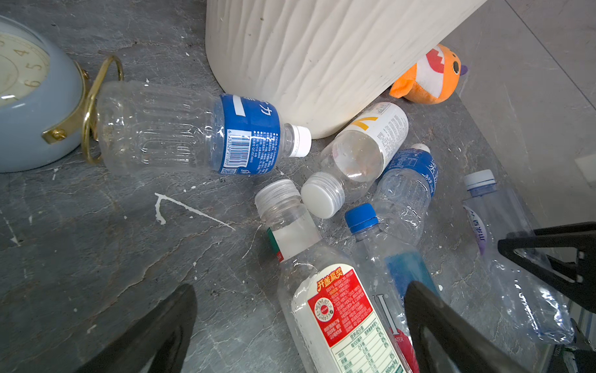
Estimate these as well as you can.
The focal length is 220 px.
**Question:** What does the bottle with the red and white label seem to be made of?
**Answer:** It seems to be made of clear plastic.

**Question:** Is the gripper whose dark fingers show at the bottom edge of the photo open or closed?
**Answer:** It is open.

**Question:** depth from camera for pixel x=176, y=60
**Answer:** 23.5 cm

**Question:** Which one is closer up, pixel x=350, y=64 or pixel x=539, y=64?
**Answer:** Pixel x=350, y=64

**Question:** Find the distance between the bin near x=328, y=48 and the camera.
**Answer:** 16.1 cm

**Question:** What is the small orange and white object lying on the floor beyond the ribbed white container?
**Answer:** It looks like a small stuffed toy.

